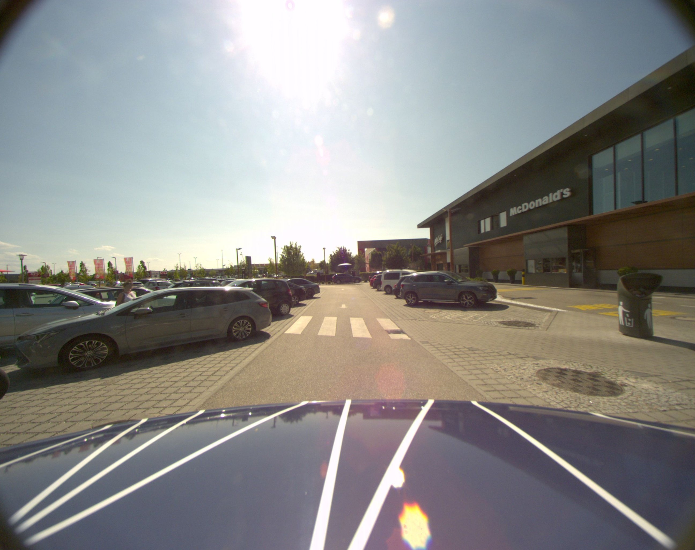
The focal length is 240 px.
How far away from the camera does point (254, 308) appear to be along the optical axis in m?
6.61

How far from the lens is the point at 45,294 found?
5870 mm

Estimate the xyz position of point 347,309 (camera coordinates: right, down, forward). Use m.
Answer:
(-0.09, 1.62, 12.43)

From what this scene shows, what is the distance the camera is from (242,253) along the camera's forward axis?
4578 centimetres

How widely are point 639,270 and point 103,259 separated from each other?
7554 centimetres

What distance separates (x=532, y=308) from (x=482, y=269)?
1814 cm

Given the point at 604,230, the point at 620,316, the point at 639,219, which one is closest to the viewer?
the point at 620,316

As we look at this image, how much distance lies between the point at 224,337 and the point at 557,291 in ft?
59.6

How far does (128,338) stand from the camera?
476 cm

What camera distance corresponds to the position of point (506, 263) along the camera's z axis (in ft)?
73.1

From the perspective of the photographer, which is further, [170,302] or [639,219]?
[639,219]

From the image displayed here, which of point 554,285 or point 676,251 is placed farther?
point 554,285

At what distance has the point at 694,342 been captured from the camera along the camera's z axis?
5.08 m

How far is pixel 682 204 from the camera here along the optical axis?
1016 centimetres

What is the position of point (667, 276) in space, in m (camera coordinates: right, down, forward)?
(14.65, -0.06, 11.21)

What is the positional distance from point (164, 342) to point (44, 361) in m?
1.60

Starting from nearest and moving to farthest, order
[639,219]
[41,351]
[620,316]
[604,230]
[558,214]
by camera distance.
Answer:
[41,351] < [620,316] < [639,219] < [604,230] < [558,214]

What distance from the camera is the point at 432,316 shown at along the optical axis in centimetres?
980

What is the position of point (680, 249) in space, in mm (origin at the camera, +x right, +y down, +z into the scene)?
(14569, -1228, 10711)

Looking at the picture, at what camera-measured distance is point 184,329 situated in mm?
5389

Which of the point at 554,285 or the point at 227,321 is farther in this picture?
the point at 554,285

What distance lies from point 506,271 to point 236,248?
118ft

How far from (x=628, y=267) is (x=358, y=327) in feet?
49.7
